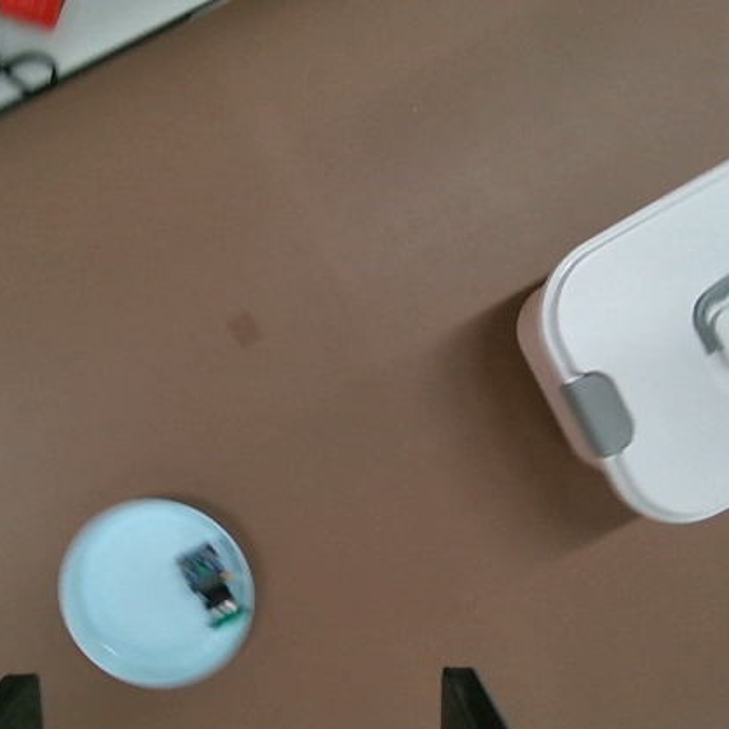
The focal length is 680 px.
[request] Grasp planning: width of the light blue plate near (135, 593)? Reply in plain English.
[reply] The breadth of the light blue plate near (135, 593) is about 193 mm.
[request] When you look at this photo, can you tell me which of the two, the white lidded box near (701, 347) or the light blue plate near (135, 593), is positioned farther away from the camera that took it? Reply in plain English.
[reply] Out of the white lidded box near (701, 347) and the light blue plate near (135, 593), the one further from the camera is the light blue plate.
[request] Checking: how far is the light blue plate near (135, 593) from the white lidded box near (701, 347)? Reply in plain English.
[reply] The 3D distance between the light blue plate near (135, 593) and the white lidded box near (701, 347) comes to 545 mm.
